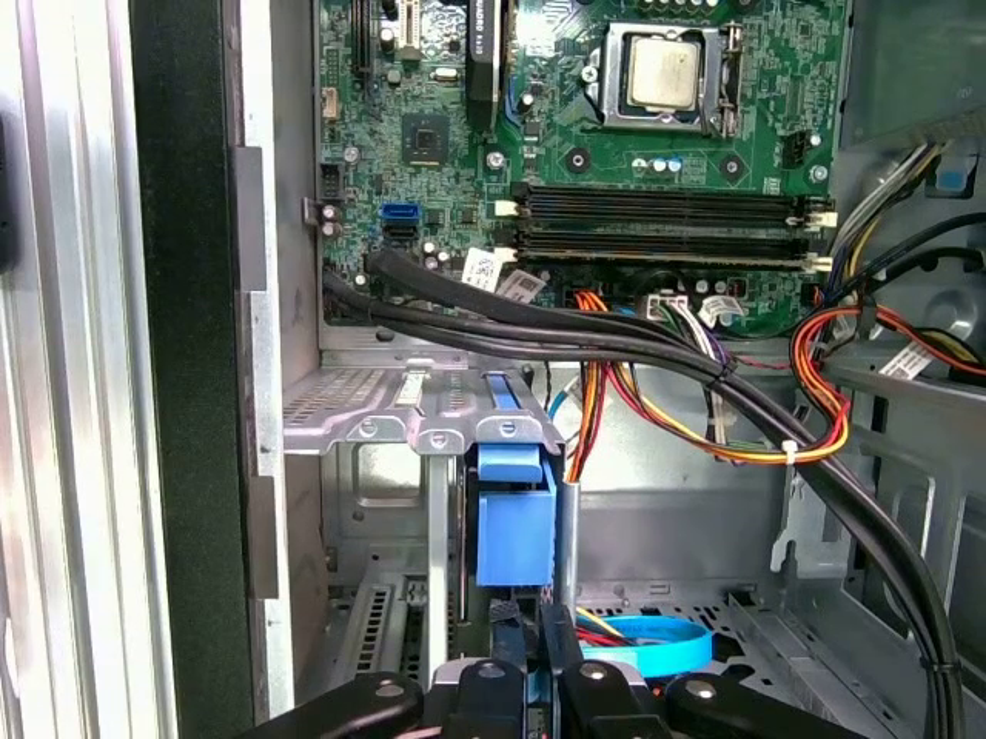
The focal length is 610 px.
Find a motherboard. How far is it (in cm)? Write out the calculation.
Pixel: (627, 150)
Edge pixels: (321, 167), (831, 167)
Apparent span = 831 - 321 = 510 px
Actual span ~ 24.1 cm
Depth = focal length * actual span / apparent span = 610 * 24.1 / 510 = 28.8 cm
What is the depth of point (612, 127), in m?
0.281
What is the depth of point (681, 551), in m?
0.339
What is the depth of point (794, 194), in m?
0.295
